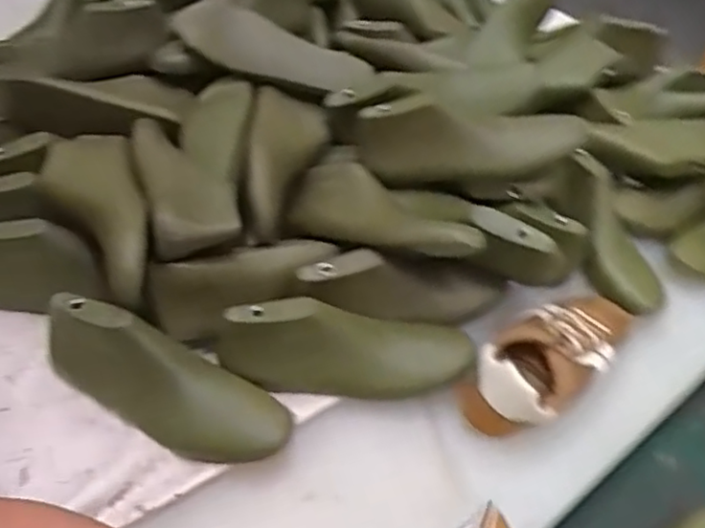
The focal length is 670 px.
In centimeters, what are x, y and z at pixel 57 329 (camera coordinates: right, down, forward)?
(-29.6, 6.6, 66.9)

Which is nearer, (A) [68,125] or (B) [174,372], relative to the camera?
(B) [174,372]

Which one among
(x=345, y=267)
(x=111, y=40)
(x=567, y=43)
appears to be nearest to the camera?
(x=345, y=267)

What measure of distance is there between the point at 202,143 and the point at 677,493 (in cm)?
67.9

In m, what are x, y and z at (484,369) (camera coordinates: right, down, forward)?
(0.135, 0.109, 0.685)

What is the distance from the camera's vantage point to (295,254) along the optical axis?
74.7 centimetres

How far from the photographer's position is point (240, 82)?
862mm

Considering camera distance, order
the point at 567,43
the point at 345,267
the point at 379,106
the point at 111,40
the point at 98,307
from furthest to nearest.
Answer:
1. the point at 567,43
2. the point at 111,40
3. the point at 379,106
4. the point at 345,267
5. the point at 98,307

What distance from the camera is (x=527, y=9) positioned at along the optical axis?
3.365 ft

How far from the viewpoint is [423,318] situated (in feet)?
2.51

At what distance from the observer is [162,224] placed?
2.176 ft

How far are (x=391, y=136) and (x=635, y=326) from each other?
15.17 inches

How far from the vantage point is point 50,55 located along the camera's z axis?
3.049ft

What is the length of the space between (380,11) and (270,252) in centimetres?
55.7

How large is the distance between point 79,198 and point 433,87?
0.43m

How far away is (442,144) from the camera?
79.8cm

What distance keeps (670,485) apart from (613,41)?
69.8cm

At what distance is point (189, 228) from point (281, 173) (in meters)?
0.21

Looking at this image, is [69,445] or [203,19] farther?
[203,19]

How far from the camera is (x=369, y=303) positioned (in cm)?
72.9

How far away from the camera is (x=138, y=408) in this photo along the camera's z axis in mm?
669

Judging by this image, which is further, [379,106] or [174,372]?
[379,106]

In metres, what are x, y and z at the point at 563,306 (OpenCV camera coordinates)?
(0.246, 0.050, 0.776)
